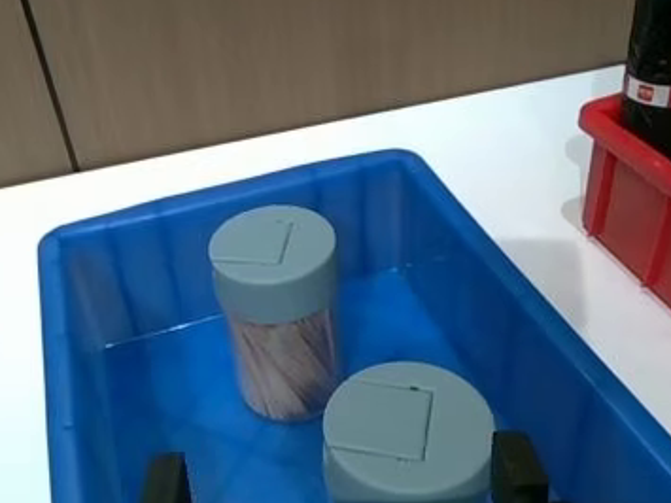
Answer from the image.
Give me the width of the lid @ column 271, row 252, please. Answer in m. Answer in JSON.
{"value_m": 0.045}
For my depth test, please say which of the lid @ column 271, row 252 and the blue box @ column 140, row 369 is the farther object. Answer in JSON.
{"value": "blue box"}
